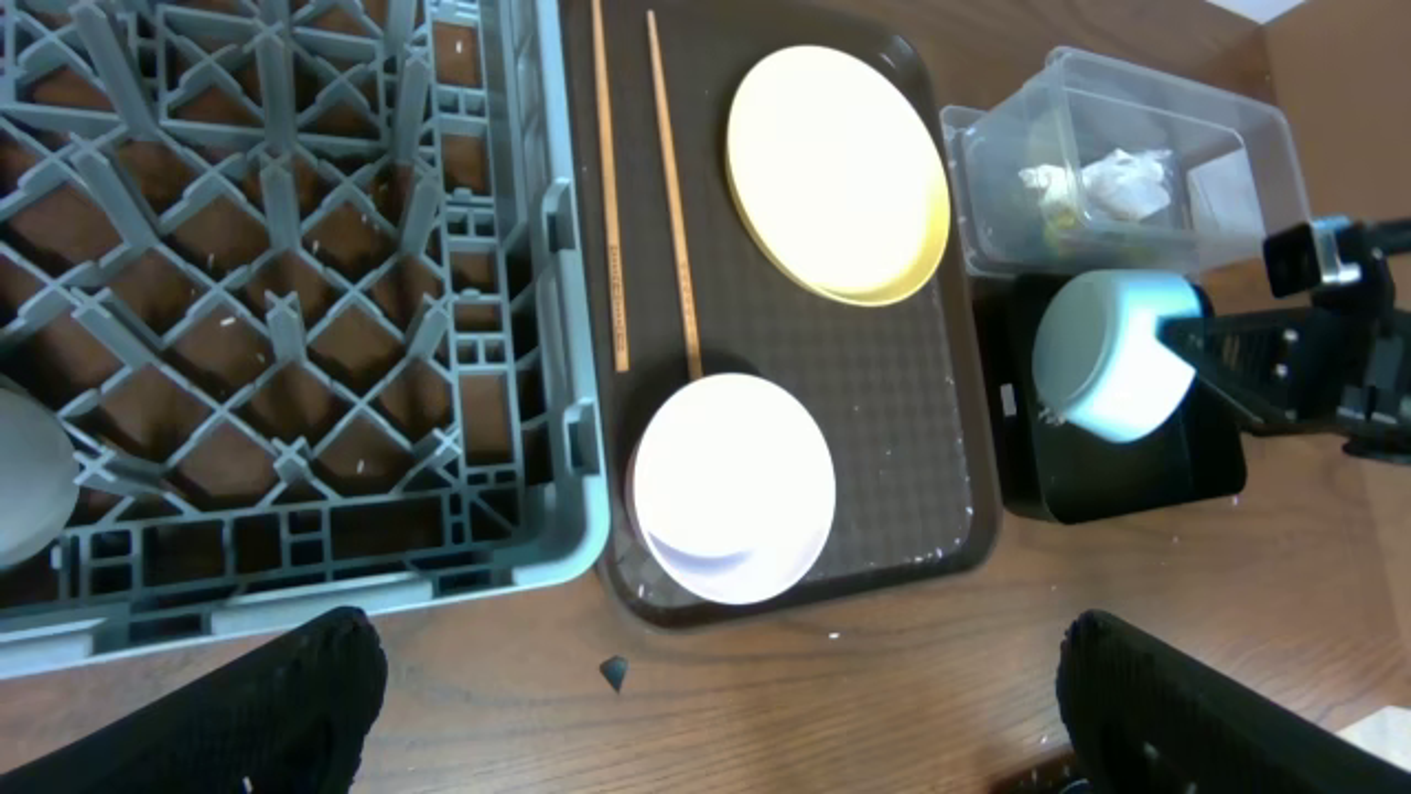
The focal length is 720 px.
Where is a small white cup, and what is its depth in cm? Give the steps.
Position in the image: (1114, 378)
Opposite edges: (1105, 436), (1123, 272)
Apparent size = √((1123 - 1105)² + (436 - 272)²) = 165 px
True size ≈ 10.4 cm
Distance from the camera = focal length × true size / apparent size = 720 × 10.4 / 165 = 45.4 cm
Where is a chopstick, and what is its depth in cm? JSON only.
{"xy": [658, 78], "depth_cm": 44.7}
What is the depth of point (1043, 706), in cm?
52.0
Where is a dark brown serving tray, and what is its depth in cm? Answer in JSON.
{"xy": [878, 365], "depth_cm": 49.5}
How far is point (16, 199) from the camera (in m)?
0.288
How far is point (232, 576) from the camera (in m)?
0.297
